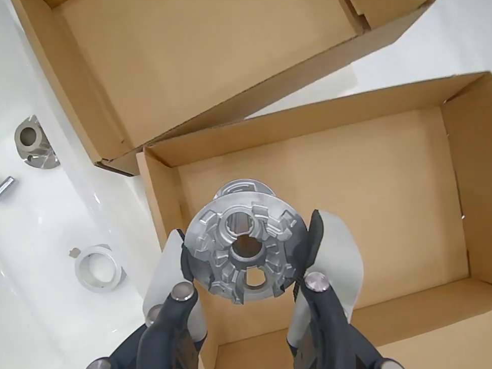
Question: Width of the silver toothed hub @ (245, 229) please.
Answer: I'd put it at 52 millimetres.

